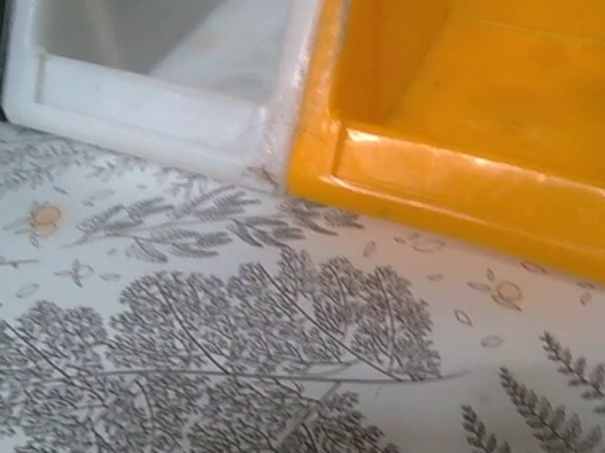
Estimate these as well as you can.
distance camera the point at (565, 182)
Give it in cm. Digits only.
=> 17.8
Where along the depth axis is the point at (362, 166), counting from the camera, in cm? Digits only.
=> 19.9
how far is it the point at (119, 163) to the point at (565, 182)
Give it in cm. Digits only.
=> 17.6
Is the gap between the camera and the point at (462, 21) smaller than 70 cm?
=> yes
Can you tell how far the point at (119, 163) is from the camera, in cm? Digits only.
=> 26.6
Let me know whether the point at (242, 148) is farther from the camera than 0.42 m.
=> no
